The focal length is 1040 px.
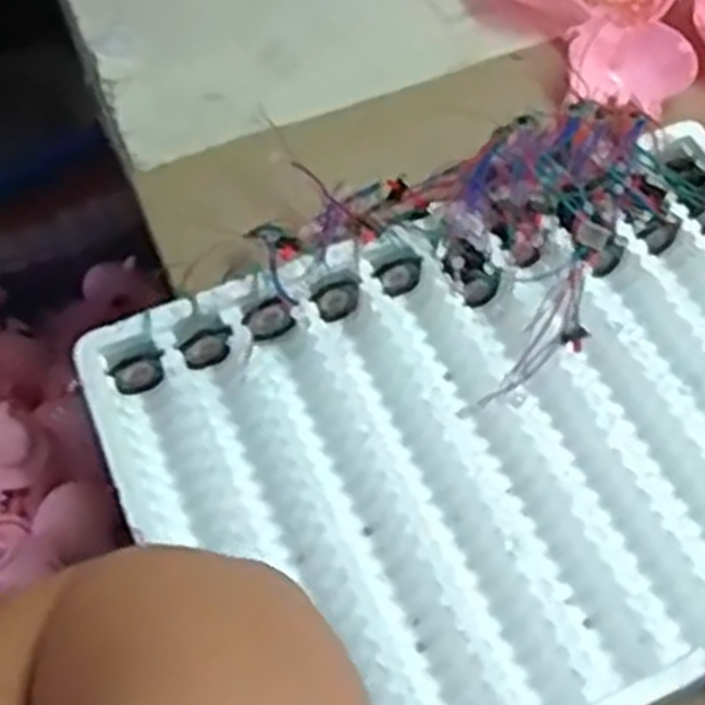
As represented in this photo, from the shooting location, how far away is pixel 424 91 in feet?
2.040

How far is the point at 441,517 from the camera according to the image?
1.541 feet

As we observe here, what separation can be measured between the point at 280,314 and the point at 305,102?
0.579 feet

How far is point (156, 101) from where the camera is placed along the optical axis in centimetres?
62.1

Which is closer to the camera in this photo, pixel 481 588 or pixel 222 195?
pixel 481 588

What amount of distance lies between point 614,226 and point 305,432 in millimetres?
187

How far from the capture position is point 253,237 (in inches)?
21.73

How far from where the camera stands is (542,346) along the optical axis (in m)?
0.476

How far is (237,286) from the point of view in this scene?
501 millimetres

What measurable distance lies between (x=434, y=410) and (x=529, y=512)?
0.063 meters

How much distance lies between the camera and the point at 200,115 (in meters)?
0.610

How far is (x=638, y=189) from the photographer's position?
526mm

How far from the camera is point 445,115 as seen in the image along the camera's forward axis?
60.2 centimetres

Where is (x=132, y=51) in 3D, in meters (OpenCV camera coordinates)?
(-0.135, -0.187, 0.650)

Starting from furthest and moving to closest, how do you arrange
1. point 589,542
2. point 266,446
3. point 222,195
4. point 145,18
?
point 145,18, point 222,195, point 266,446, point 589,542

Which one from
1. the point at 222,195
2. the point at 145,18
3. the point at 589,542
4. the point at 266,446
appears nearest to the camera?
the point at 589,542

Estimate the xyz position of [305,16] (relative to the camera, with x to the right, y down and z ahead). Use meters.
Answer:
(-0.029, -0.209, 0.641)

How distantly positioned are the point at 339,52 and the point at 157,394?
257 millimetres

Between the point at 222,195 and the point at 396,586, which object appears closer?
the point at 396,586

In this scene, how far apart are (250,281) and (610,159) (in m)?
0.195

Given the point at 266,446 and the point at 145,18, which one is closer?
the point at 266,446

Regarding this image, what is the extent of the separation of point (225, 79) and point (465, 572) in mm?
331

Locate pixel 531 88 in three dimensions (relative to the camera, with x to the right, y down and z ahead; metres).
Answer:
(0.108, -0.159, 0.614)
